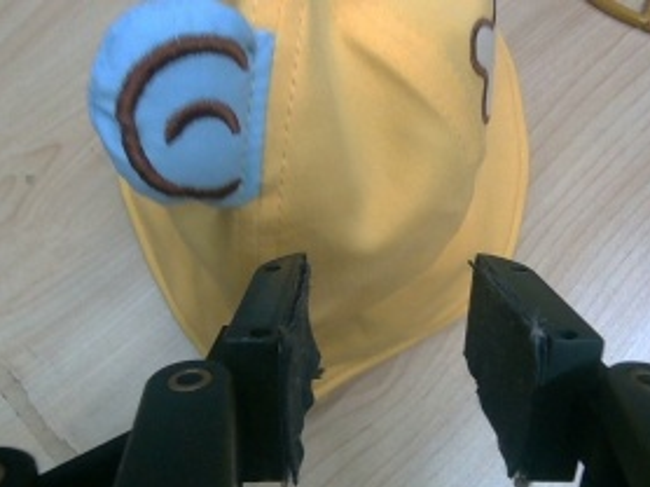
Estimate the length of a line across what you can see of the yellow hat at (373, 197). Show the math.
Real size ≈ 17.8 cm
Edges: (125, 197), (522, 197)
Apparent size = 522 − 125 = 397 px
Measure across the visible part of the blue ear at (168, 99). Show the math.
Real size ≈ 3.6 cm
Edges: (89, 93), (264, 108)
Apparent size = √((264 − 89)² + (108 − 93)²) = 176 px
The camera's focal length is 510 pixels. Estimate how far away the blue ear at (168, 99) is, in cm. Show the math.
Distance = focal length × real size ÷ apparent size = 510 × 3.6 ÷ 176 = 10.4 cm
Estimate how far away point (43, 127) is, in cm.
24.7
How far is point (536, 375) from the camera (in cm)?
7.6
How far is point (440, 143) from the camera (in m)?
0.144
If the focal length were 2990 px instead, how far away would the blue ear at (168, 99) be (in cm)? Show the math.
Distance = focal length × real size ÷ apparent size = 2990 × 3.6 ÷ 176 = 61.2 cm
